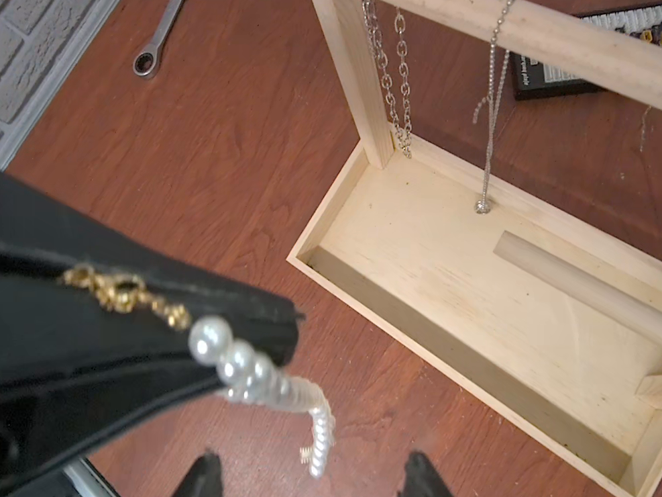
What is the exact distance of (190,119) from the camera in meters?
0.500

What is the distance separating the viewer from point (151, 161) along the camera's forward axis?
49.7 centimetres

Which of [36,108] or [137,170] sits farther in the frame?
[36,108]

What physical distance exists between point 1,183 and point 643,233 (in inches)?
17.33

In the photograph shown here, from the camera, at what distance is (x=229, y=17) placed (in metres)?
0.519

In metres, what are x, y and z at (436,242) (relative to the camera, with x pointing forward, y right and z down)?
(0.413, 0.094, -0.006)

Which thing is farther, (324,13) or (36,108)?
(36,108)

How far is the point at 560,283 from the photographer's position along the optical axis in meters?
0.253

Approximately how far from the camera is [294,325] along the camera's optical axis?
0.103 meters

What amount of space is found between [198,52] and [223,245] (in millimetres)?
225

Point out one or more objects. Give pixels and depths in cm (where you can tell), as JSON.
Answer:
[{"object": "gold clasp", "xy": [124, 290], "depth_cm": 8.3}, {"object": "necklace", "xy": [241, 366]}]

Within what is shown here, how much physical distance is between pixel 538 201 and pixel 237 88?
0.328 meters

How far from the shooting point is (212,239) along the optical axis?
462 millimetres

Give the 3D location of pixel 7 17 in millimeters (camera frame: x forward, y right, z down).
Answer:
(533, -403, -269)

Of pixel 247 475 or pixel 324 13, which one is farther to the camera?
pixel 247 475

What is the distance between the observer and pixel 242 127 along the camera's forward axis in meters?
0.483

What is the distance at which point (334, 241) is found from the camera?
0.432 metres

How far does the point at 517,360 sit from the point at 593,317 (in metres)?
0.068
